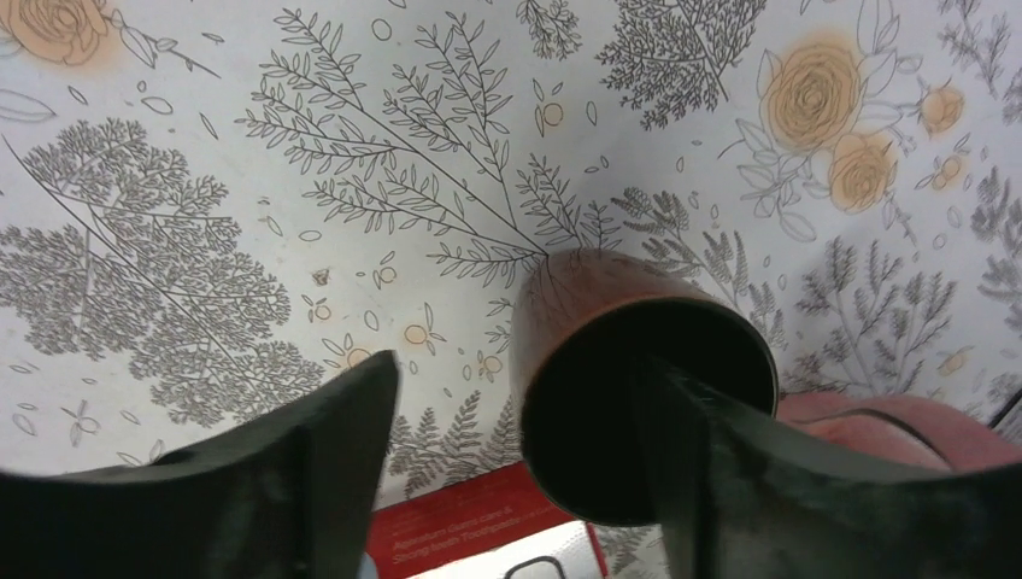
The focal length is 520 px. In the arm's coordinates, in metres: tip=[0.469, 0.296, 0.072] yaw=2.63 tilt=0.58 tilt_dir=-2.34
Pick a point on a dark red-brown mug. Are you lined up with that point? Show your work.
Dark red-brown mug: at (605, 308)
Going straight down, the gripper lands at: (490, 297)
Gap right in the image ≈ 0.016 m
Gap up in the image ≈ 0.026 m (measured in the arm's xy plane; from this camera angle, the point appears below the landing spot)
Image right, in the arm's axes = (cos(yaw), sin(yaw)) = (cos(2.63), sin(2.63)) = (-0.872, 0.490)
Image up, in the arm's axes = (-sin(yaw), cos(yaw)) = (-0.490, -0.872)
Move = gap right · image right + gap up · image up = 0.016 · (-0.872, 0.490) + 0.026 · (-0.490, -0.872) = (-0.027, -0.015) m
Goal = tip + move = (0.469, 0.296) + (-0.027, -0.015) = (0.442, 0.281) m
Distance to move = √((-0.027)² + (-0.015)²) = 0.031 m
Lined up (within 0.02 m)? 0.031 ≥ 0.02, so no
